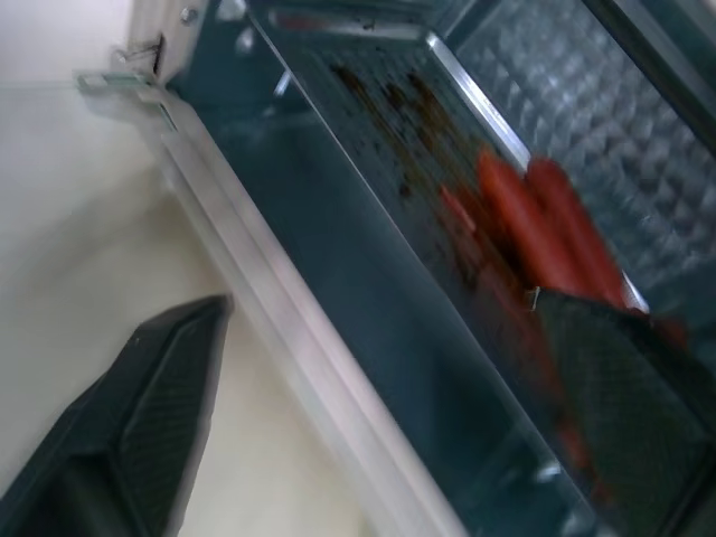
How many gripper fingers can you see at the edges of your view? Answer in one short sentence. I can see two gripper fingers.
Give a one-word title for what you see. Cooking
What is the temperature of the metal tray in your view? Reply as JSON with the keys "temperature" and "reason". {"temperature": null, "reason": "A photo can't show how hot or cold the tray is."}
Find the distance between the surface at (652,340) and the camera. (Unit: centimetres) 7.1
I want to know how far the sausage tray at (448,201) is from the camera. (Unit: centimetres) 19.2
